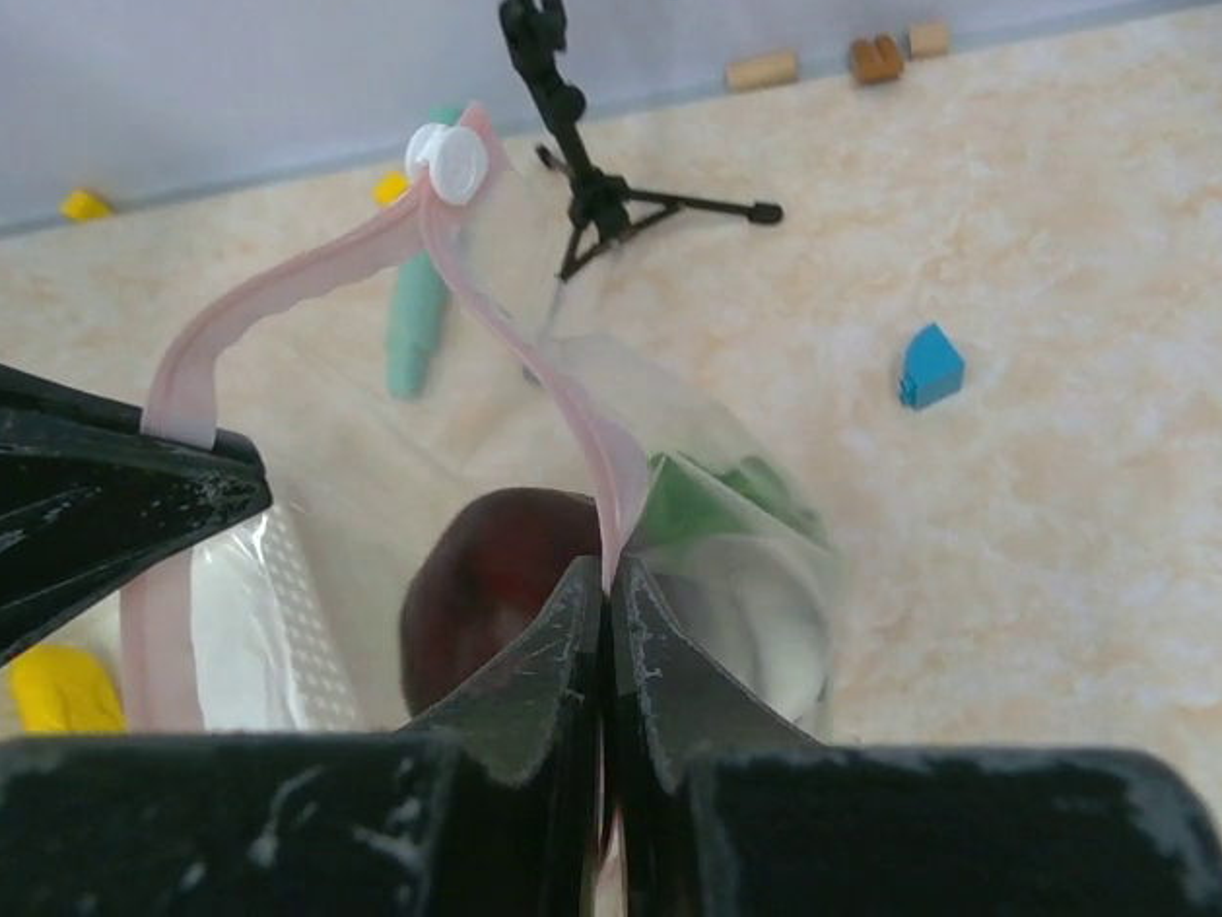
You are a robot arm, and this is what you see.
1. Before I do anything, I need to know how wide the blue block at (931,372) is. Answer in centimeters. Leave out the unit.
3.7
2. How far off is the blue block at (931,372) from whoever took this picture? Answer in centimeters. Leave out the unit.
46.1
